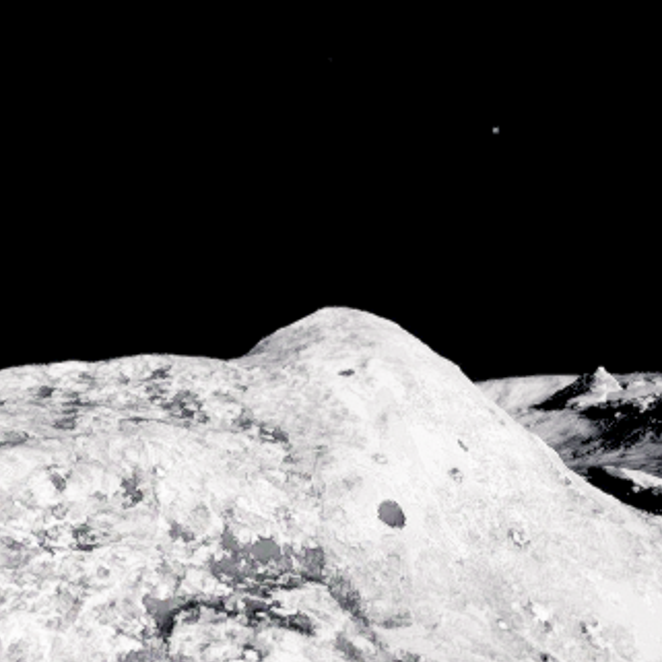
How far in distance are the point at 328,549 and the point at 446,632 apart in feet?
0.97

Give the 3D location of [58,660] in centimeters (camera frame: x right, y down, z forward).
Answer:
(-42, 50, 96)

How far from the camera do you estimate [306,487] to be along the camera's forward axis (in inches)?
64.2

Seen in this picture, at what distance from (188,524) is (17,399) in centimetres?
75

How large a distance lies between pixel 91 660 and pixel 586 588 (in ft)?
4.22

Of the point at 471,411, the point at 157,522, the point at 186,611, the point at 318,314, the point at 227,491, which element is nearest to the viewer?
the point at 186,611

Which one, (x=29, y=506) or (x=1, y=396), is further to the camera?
(x=1, y=396)

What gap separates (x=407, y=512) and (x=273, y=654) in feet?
2.15

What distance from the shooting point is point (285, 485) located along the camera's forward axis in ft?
5.22

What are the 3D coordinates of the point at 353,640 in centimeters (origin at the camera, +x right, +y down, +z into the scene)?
(3, 58, 125)

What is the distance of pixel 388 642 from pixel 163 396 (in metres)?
0.94

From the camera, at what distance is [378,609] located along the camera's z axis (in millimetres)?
1399

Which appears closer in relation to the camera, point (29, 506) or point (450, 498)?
point (29, 506)

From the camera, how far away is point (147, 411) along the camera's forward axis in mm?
1715

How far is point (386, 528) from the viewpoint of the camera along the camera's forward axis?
5.24 feet

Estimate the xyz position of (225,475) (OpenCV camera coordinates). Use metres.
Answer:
(-0.25, 0.34, 1.50)

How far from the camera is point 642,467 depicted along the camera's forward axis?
39.1 m

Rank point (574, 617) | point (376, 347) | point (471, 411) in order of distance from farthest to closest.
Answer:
point (376, 347) > point (471, 411) > point (574, 617)

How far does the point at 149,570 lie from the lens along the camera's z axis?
1157 mm

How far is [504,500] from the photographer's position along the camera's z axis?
74.1 inches

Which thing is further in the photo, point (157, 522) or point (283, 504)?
point (283, 504)

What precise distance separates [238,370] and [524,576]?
1001mm

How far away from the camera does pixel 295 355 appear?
2311 mm
